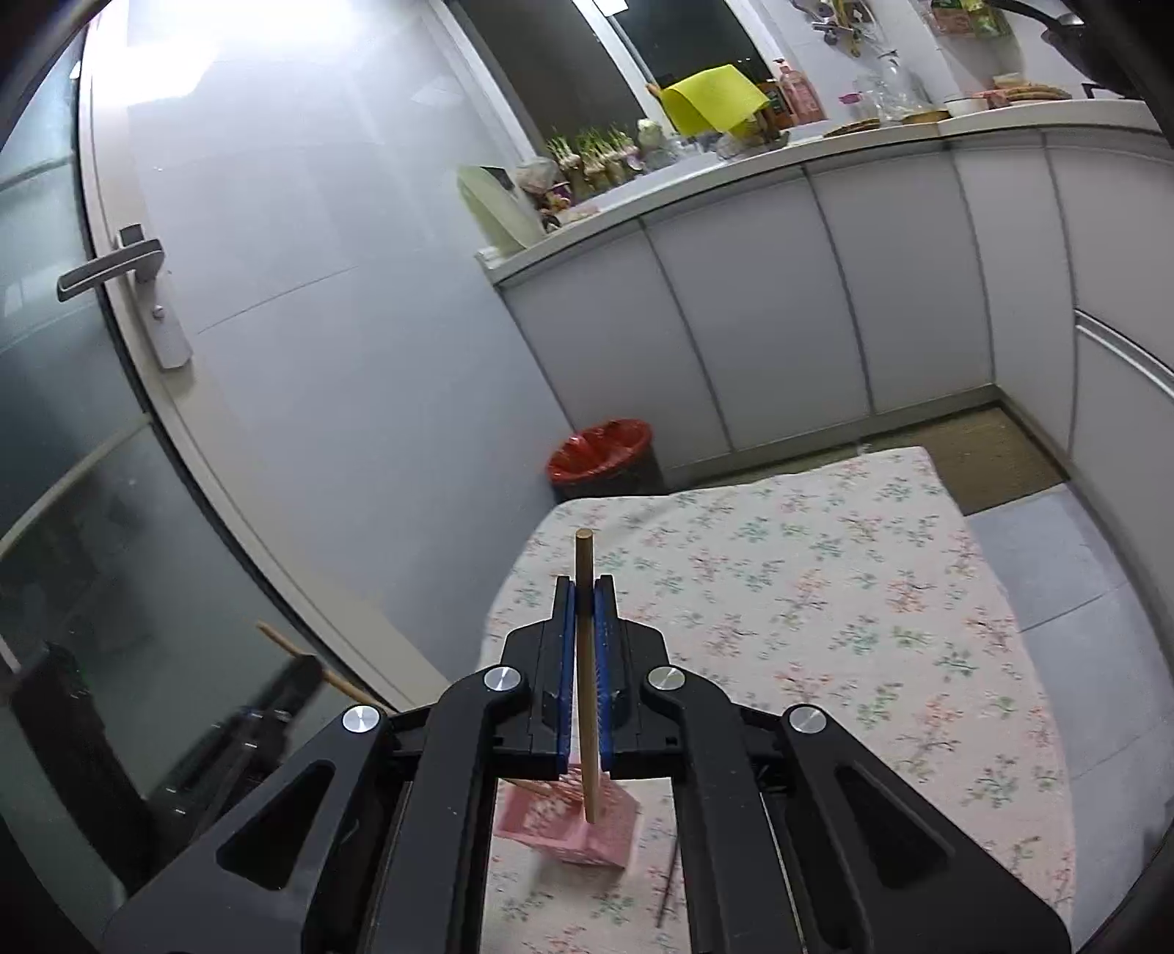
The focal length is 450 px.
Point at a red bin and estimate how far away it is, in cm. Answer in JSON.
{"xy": [621, 461], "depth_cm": 93.1}
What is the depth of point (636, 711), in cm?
7.3
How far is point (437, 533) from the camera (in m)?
0.728
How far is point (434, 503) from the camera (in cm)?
73.7
